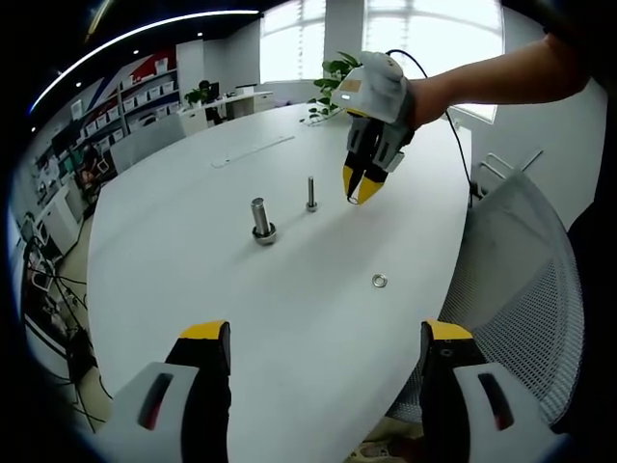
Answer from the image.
Of the small bolt located at (311, 194) and the large bolt located at (262, 219), which one is farther from the camera?
the small bolt
dist the large bolt located at (262, 219) to the loose washer located at (379, 281)? Use m. Round it.
0.17 metres
Quick one: depth of the loose washer located at (379, 281)? Use m. Round it.
0.24 metres
